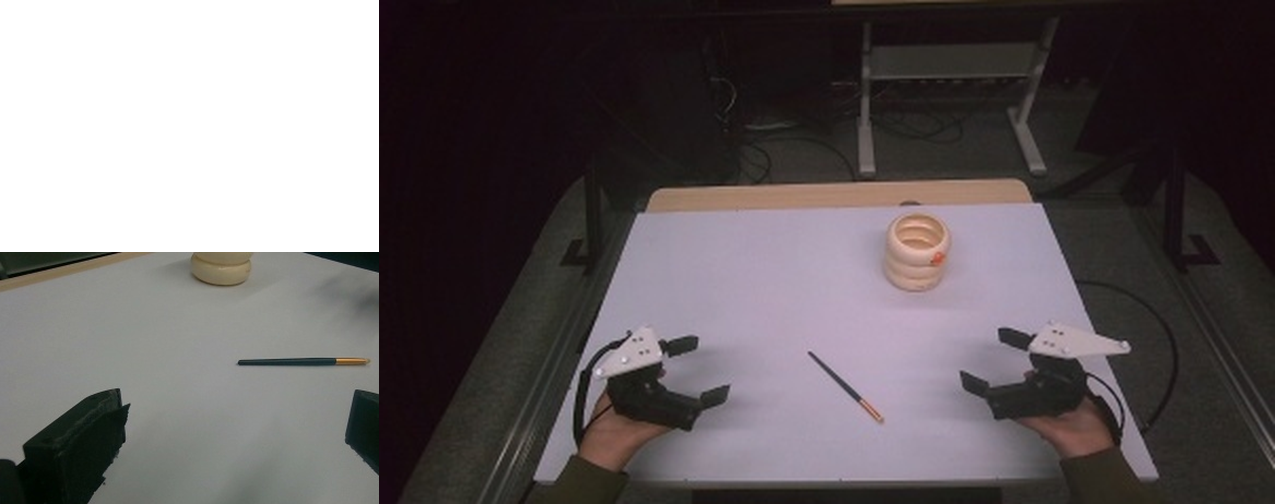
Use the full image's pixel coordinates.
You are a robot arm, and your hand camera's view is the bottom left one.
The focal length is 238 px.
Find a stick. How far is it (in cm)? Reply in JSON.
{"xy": [302, 361], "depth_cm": 25.7}
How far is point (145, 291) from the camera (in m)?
0.350
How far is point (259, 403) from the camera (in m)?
0.218
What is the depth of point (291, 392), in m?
0.231
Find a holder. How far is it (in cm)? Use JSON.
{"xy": [220, 267], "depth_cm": 36.1}
